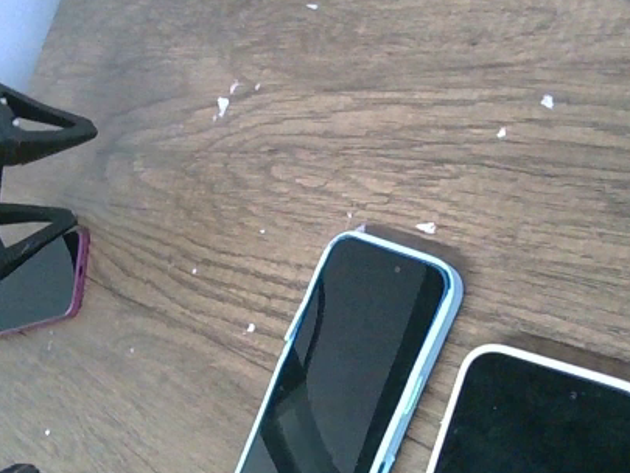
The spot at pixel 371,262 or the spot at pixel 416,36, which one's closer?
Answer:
spot at pixel 371,262
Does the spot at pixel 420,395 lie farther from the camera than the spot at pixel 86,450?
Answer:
no
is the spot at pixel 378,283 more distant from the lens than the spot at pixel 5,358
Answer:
no
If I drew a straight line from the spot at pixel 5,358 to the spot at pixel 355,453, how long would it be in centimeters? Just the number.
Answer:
38.2
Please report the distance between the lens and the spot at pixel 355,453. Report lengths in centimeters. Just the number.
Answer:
25.5
